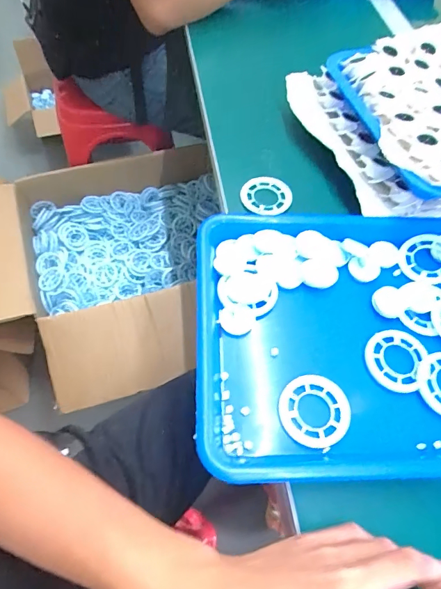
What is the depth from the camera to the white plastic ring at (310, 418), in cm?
33.6
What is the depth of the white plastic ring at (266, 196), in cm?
46.5
